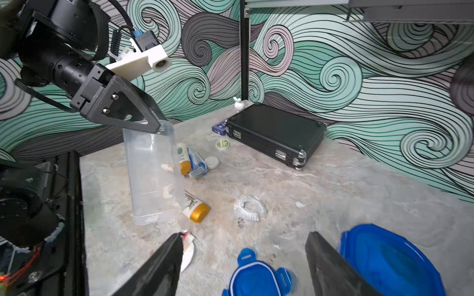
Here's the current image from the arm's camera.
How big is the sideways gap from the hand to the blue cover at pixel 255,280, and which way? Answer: Right 0.9 inches.
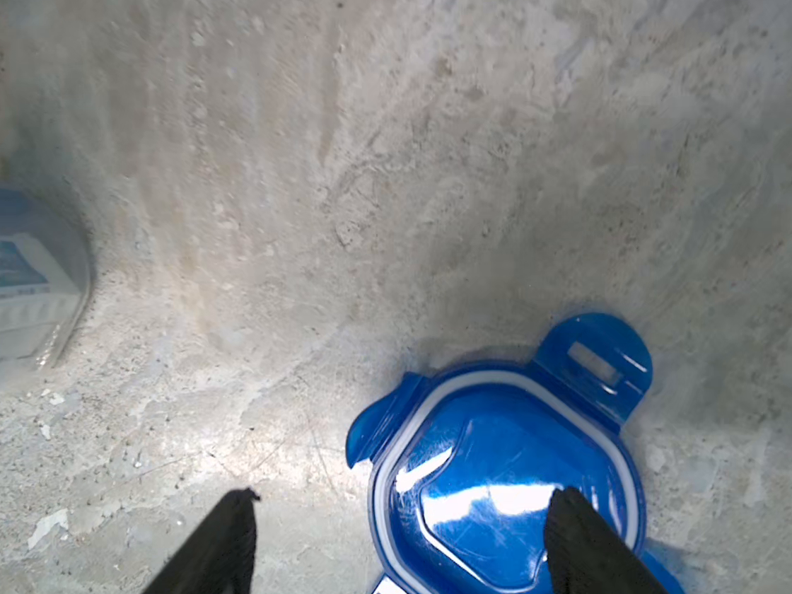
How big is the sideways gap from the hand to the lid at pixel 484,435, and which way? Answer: Right 1.1 inches.
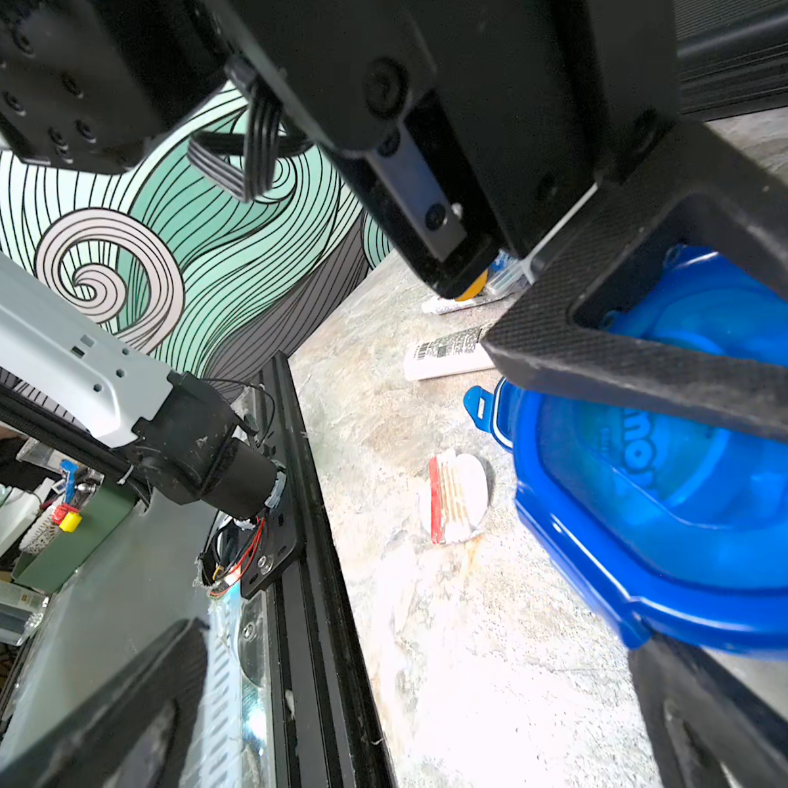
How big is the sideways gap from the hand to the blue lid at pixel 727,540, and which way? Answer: Right 2.3 inches.
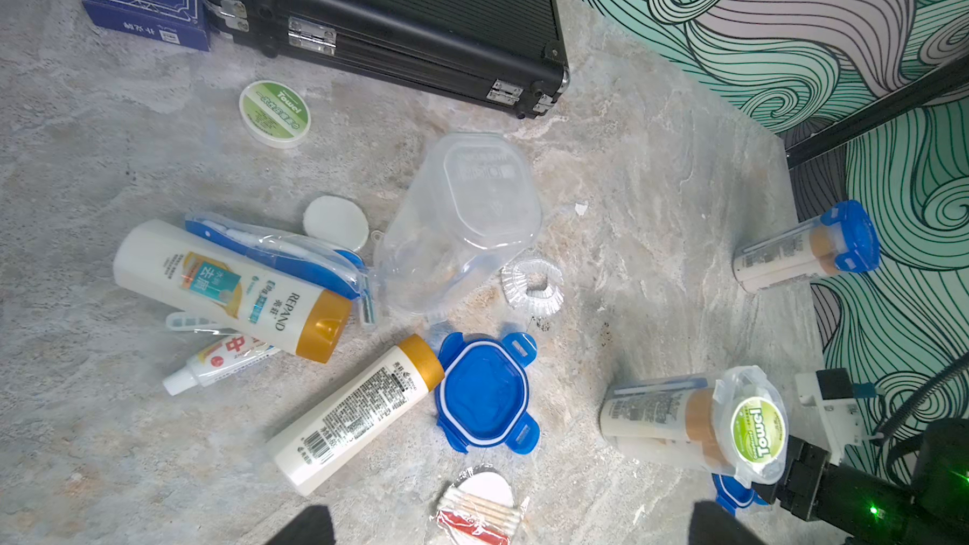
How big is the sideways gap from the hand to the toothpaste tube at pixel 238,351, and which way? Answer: Left 6.7 inches.
